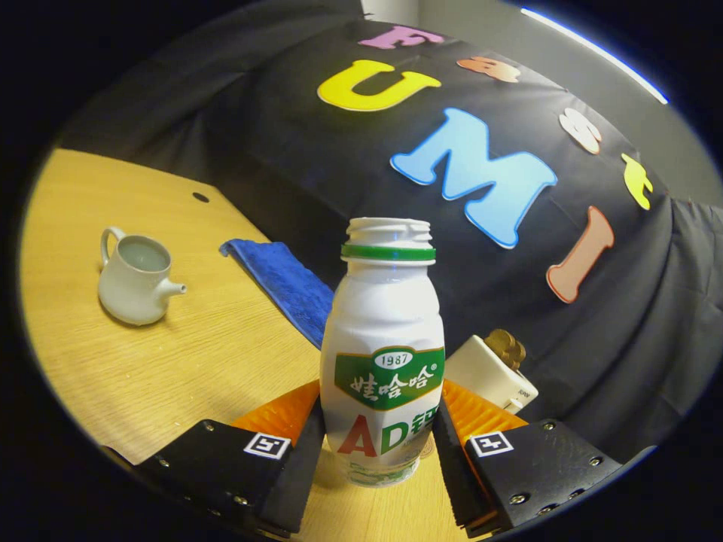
The white toaster at (489,370) appears at a camera distance of 31 cm.
The Euclidean distance from the white toaster at (489,370) to the spot at pixel (298,290) measures 37 cm.
Between the spot at pixel (298,290) and the spot at pixel (492,360), the more distant from the lens is the spot at pixel (298,290).
The spot at pixel (306,248) is at a depth of 56 cm.
The camera is separated from the spot at pixel (550,189) by 44 cm.
The estimated depth of the spot at pixel (483,374) from the camera is 31 cm.
